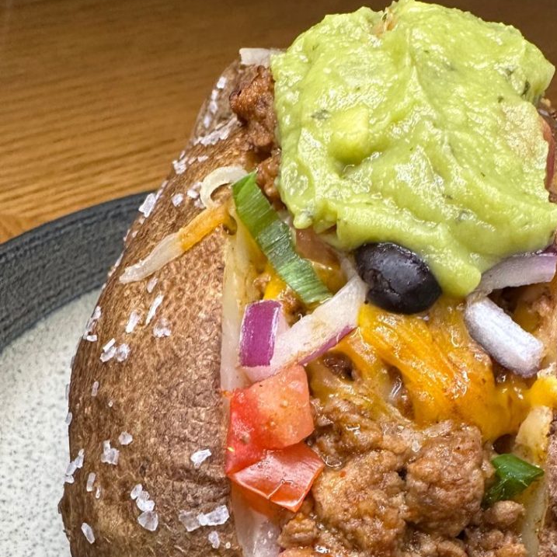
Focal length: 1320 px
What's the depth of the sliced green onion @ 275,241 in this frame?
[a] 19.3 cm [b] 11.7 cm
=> a
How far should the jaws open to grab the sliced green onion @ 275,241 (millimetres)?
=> 5 mm
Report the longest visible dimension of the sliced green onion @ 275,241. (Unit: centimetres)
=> 2.1 cm
